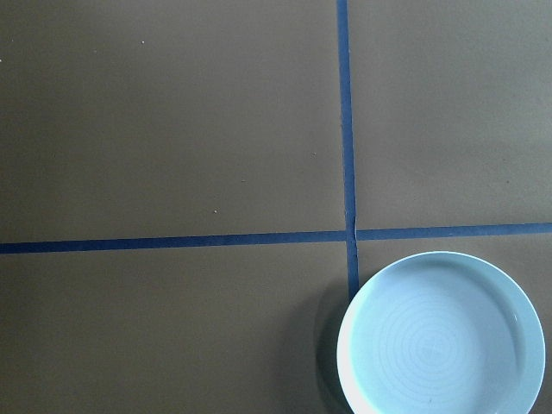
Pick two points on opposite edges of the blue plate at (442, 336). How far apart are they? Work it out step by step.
Real size ≈ 18.3 cm
Opposite edges: (339, 332), (542, 332)
Size in pixels = 542 - 339 = 203 px
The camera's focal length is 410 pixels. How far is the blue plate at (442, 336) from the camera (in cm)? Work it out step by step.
Depth = focal length × real size / size in pixels = 410 × 18.3 / 203 = 37.0 cm
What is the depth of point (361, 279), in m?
0.39
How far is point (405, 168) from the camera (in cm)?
38.8
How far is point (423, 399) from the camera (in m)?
0.38
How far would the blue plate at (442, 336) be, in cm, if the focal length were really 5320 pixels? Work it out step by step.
Depth = focal length × real size / size in pixels = 5320 × 18.3 / 203 = 479.6 cm
